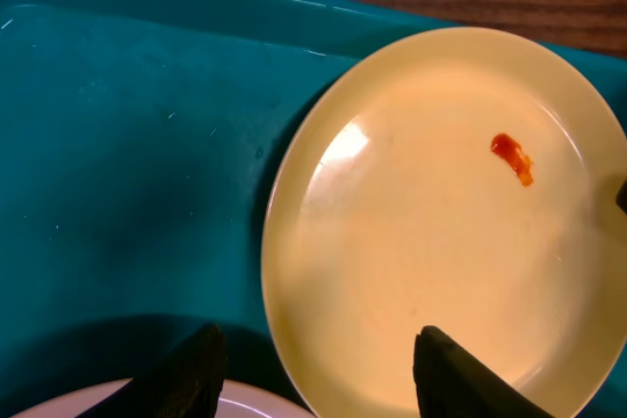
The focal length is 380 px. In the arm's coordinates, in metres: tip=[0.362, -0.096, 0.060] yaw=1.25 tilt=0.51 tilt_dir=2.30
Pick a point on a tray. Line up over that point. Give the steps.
Tray: pixel (100, 151)
Spot straight below the gripper: (282, 294)
Error right in the image ≈ -0.065 m
Error up in the image ≈ 0.054 m
Image right, in the arm's axes = (cos(yaw), sin(yaw)) = (cos(1.25), sin(1.25)) = (0.315, 0.949)
Image up, in the arm's axes = (-sin(yaw), cos(yaw)) = (-0.949, 0.315)
Move = error right * image right + error up * image up = -0.065 * (0.315, 0.949) + 0.054 * (-0.949, 0.315) = (-0.072, -0.045) m
Goal = tip + move = (0.362, -0.096) + (-0.072, -0.045) = (0.290, -0.141) m
Distance to move = sqrt((-0.072)^2 + (-0.045)^2) = 0.085 m
Lined up already (within 0.02 m)? 0.085 >= 0.02, so no
